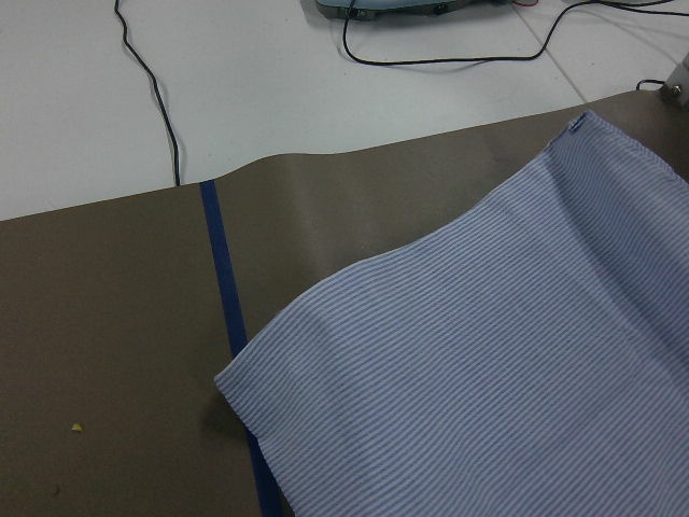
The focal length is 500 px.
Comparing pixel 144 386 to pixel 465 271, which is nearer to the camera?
pixel 144 386

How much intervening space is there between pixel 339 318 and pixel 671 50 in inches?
23.75

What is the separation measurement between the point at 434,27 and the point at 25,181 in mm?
479

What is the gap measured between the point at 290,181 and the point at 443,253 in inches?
4.57

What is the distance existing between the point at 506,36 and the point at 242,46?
1.031 feet

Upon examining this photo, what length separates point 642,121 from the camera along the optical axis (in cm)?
38.4

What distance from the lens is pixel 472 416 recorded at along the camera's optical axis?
25.9cm

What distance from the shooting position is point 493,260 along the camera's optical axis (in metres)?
0.303

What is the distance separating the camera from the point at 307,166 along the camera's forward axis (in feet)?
1.142

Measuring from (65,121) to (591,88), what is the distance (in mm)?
568

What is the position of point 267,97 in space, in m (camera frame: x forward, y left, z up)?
(0.537, 0.083, 0.176)

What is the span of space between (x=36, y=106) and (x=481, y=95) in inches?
18.66

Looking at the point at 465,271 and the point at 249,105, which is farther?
the point at 249,105

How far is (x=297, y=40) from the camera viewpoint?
0.587m

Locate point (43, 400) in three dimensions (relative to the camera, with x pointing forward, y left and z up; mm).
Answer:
(265, 160, -74)

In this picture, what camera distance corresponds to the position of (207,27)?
0.594 meters

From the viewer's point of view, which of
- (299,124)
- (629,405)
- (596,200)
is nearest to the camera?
(629,405)

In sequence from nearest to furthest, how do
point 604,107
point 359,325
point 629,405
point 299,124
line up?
point 359,325
point 629,405
point 604,107
point 299,124

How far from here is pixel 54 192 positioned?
1.529 ft

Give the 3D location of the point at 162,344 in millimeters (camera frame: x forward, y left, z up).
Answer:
(284, 104, -47)

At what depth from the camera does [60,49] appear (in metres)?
0.566

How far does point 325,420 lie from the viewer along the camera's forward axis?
0.238 m

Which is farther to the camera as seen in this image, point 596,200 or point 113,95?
point 113,95
